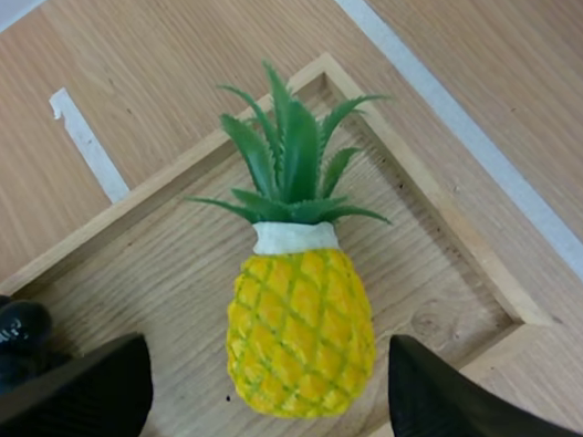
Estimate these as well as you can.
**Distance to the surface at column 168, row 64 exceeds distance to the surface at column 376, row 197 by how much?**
That's about 4.5 centimetres.

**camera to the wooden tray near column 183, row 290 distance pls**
The wooden tray near column 183, row 290 sits about 21.4 centimetres away.

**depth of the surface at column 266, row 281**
Somewhere near 15.3 centimetres.

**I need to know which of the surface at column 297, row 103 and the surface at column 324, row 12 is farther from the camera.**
The surface at column 324, row 12 is deeper.

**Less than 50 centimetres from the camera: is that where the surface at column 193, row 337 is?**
yes

